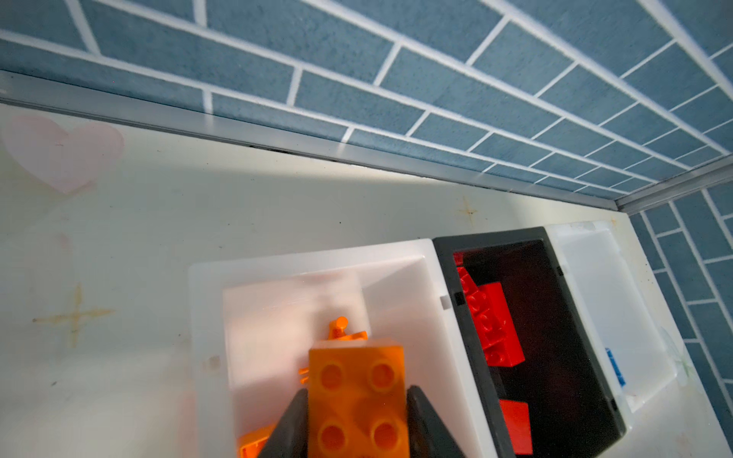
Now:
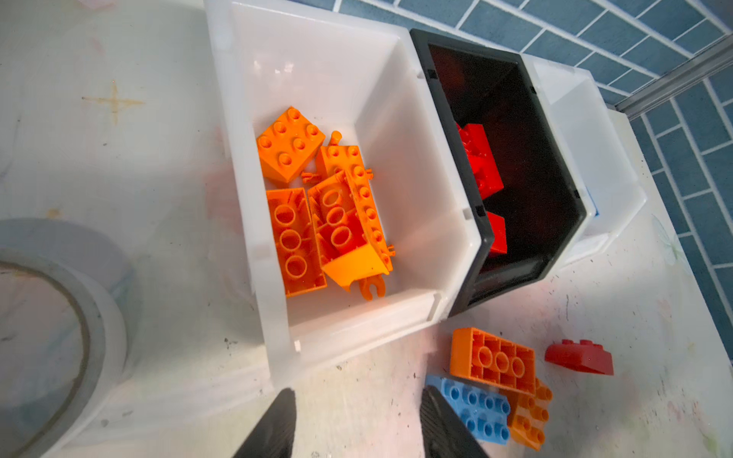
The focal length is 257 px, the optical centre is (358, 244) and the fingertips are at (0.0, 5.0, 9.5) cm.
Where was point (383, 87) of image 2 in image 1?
[399, 285]
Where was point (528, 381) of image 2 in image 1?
out of view
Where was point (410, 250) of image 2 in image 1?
out of view
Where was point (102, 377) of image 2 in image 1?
out of view
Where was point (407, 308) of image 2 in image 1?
out of view
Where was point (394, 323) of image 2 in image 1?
out of view
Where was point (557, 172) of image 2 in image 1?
[591, 374]
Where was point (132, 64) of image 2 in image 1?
[105, 258]
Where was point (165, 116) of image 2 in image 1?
[137, 324]
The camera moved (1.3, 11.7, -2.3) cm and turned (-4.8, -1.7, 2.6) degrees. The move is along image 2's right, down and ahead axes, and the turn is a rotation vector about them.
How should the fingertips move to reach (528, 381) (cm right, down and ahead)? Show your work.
In image 1: out of view, so can't triangulate
Estimated depth ~ 19.4 cm
Right of the camera ~ 12.9 cm
Down from the camera ~ 9.6 cm
From the fingertips = (right, down, depth) - fingertips = (12.9, 9.6, 19.4) - (0.0, 5.0, 9.5) = (12.9, 4.6, 9.9) cm
Between the fingers? no
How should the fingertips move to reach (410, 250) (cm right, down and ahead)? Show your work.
In image 1: out of view, so can't triangulate
Estimated depth ~ 18.9 cm
Right of the camera = (x - centre x) * depth / focal length = (410 - 358) * 18.9 / 257 = 3.8 cm
Down from the camera = (y - centre y) * depth / focal length = (250 - 244) * 18.9 / 257 = 0.4 cm
From the fingertips = (right, down, depth) - fingertips = (3.8, 0.4, 18.9) - (0.0, 5.0, 9.5) = (3.8, -4.6, 9.4) cm
Between the fingers? no
